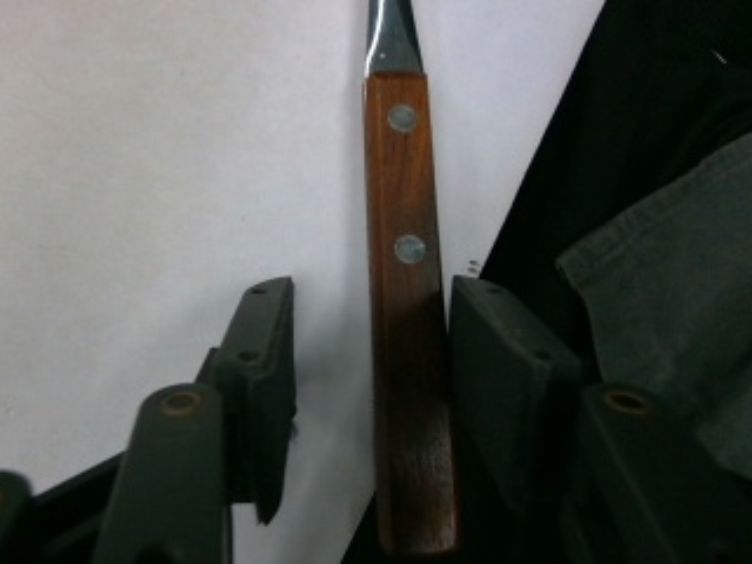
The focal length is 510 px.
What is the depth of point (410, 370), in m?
0.094
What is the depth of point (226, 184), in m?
0.112
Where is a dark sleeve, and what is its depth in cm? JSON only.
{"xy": [701, 306], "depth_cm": 18.0}
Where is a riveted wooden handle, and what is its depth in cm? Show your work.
Location: (407, 327)
Edges: (370, 280), (441, 275)
Apparent size = sqrt((441 - 370)**2 + (280 - 275)**2) = 71 px
Actual size ~ 1.4 cm
Distance = focal length * actual size / apparent size = 510 * 1.4 / 71 = 10.1 cm
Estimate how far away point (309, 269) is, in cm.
11.3
